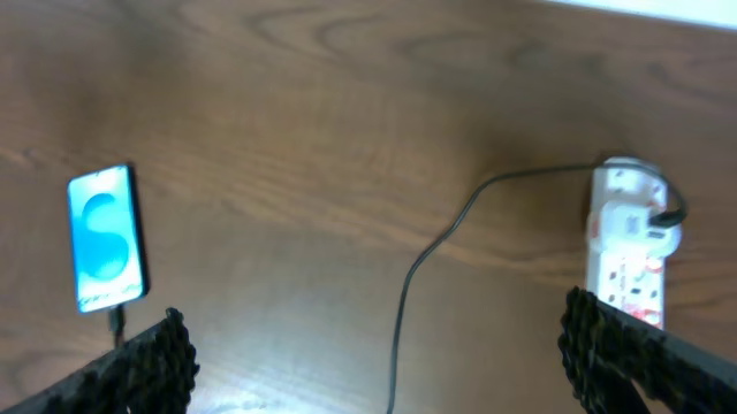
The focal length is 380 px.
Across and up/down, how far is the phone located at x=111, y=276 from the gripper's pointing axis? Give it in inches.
Left: 10.9 inches and down: 6.6 inches.

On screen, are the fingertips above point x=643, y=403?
Yes.

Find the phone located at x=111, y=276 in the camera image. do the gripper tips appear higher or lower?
Lower.

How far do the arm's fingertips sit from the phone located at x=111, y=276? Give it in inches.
16.4 inches.

